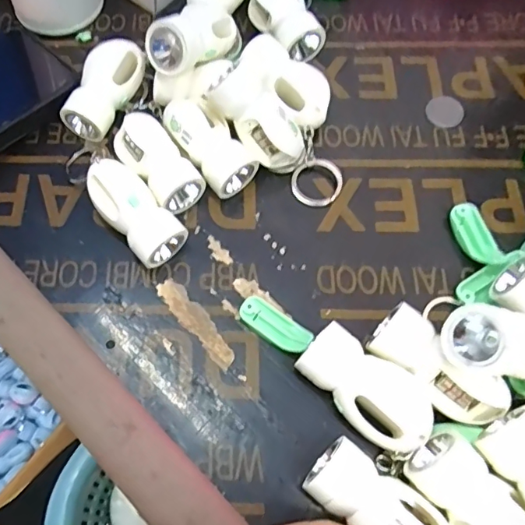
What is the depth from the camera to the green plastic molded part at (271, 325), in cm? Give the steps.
Opposite edges: (241, 303), (307, 348)
Physical size parallel to the image plane ≈ 4.2 cm
Apparent size = sqrt((307 - 241)^2 + (348 - 303)^2) = 80 px
Focal length ≈ 510 px
Depth = focal length * physical size / apparent size = 510 * 4.2 / 80 = 26.8 cm
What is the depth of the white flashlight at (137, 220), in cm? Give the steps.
Opposite edges: (91, 165), (174, 256)
Physical size parallel to the image plane ≈ 7.0 cm
Apparent size = sqrt((174 - 91)^2 + (256 - 165)^2) = 123 px
Depth = focal length * physical size / apparent size = 510 * 7.0 / 123 = 29.0 cm
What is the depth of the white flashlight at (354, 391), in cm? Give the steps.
Opposite edges: (310, 343), (427, 440)
Physical size parallel to the image plane ≈ 7.4 cm
Apparent size = sqrt((427 - 310)^2 + (440 - 343)^2) = 152 px
Depth = focal length * physical size / apparent size = 510 * 7.4 / 152 = 24.8 cm
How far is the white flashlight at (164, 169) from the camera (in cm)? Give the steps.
Opposite edges: (123, 116), (194, 205)
Physical size parallel to the image plane ≈ 6.8 cm
Apparent size = sqrt((194 - 123)^2 + (205 - 116)^2) = 114 px
Depth = focal length * physical size / apparent size = 510 * 6.8 / 114 = 30.4 cm
